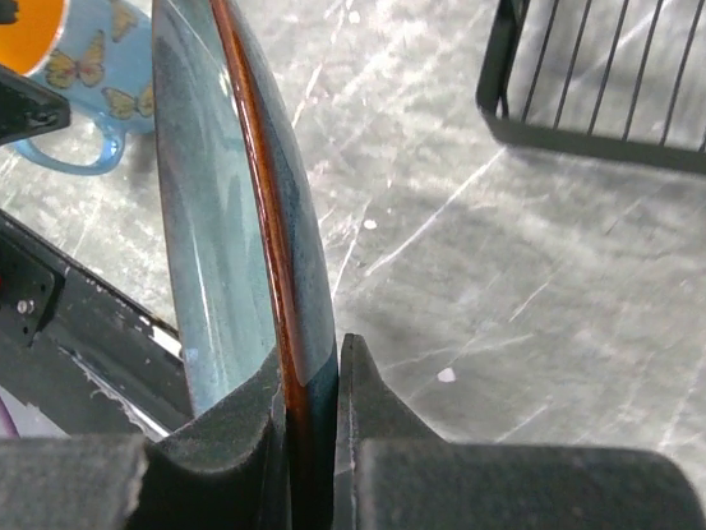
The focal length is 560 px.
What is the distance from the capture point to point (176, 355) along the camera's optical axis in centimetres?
41.0

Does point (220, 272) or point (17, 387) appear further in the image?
point (17, 387)

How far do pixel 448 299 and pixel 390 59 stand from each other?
0.529 ft

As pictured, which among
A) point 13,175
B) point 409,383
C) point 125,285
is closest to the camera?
point 409,383

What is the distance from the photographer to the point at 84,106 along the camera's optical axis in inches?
14.42

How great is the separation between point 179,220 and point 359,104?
170 millimetres

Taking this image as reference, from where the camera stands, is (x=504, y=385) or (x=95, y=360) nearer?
(x=504, y=385)

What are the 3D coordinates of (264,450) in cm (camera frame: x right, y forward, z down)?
(-1.1, 7.1, 2.4)

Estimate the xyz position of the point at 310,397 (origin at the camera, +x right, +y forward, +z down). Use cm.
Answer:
(-0.7, 9.5, 2.3)

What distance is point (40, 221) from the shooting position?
0.476 meters

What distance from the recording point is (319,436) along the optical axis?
7.9 cm

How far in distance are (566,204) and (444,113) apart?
9.4cm

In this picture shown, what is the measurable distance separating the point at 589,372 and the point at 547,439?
0.045 m

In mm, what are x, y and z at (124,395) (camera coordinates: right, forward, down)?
(-177, 422, 101)

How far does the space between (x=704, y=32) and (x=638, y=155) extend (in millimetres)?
85

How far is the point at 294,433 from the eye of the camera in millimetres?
79

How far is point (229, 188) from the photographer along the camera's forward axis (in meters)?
0.200

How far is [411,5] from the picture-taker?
0.362 m

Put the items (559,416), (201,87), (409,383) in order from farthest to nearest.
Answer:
(409,383) → (559,416) → (201,87)

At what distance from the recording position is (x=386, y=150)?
1.183 ft

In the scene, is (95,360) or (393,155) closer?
(393,155)

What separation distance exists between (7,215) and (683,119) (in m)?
0.534

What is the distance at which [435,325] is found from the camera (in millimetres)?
340
